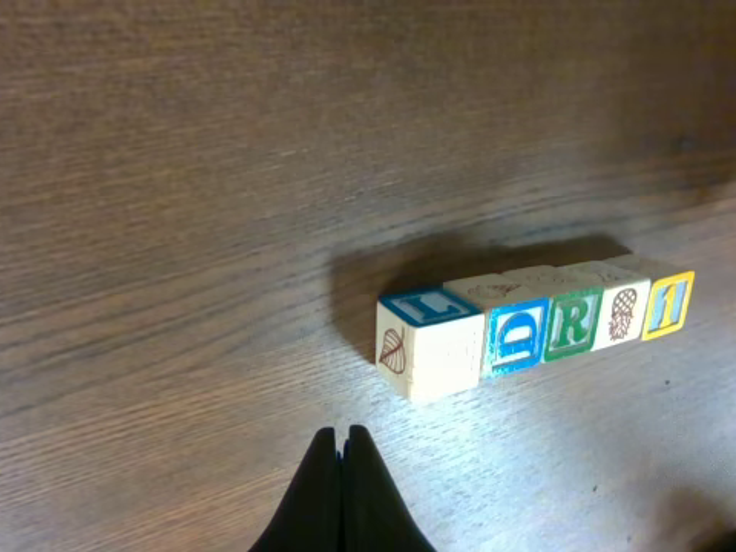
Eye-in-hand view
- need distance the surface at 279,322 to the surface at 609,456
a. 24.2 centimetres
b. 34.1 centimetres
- a. 24.2 centimetres
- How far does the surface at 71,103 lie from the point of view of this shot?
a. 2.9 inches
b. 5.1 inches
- b. 5.1 inches
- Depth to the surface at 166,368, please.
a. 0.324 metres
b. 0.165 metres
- b. 0.165 metres
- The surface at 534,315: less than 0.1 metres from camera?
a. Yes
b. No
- b. No
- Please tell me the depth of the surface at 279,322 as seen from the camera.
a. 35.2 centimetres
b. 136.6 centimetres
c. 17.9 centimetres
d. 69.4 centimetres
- c. 17.9 centimetres
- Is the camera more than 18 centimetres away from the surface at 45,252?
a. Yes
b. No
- b. No
